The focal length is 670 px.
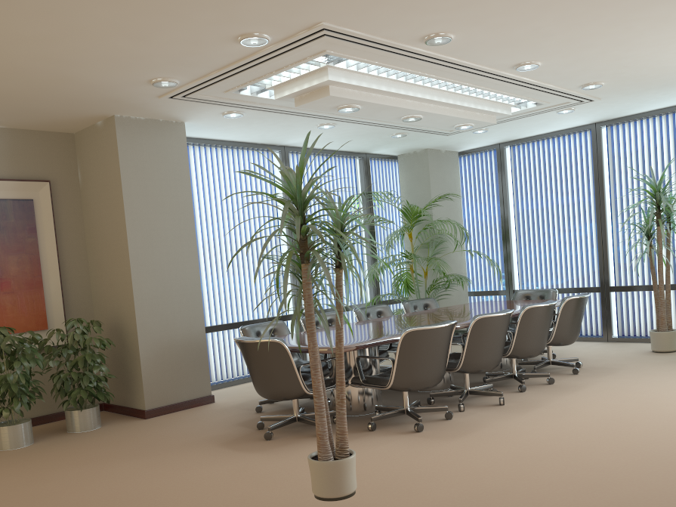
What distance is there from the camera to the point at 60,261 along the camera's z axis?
7.17 metres

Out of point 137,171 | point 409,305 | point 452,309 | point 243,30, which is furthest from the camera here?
point 409,305

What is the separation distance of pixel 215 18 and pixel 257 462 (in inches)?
121

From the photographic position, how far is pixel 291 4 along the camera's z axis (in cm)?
433

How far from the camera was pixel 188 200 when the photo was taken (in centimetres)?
725

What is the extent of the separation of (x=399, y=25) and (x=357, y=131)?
371 centimetres

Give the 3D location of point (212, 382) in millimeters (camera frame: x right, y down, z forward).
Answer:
(-1546, 1593, 8141)

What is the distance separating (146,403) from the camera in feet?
22.0

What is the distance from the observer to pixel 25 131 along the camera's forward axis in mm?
7045

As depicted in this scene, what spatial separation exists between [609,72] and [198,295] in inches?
187

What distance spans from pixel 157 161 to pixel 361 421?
135 inches

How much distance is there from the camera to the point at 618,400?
574 centimetres

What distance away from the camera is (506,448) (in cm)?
459

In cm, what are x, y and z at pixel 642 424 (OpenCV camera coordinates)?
(231, 129, 490)

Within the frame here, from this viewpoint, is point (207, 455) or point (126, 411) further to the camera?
point (126, 411)

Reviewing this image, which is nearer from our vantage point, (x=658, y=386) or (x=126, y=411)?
(x=658, y=386)

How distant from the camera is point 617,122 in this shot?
9.04 meters

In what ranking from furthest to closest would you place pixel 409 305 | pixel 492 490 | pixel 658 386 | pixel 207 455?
1. pixel 409 305
2. pixel 658 386
3. pixel 207 455
4. pixel 492 490

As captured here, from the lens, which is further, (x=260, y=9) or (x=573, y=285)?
(x=573, y=285)

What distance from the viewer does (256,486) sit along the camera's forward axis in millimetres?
4232

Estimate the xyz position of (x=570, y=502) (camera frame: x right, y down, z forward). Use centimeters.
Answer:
(126, 135, 349)

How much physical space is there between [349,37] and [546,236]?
19.6ft

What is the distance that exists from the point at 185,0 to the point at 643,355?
257 inches
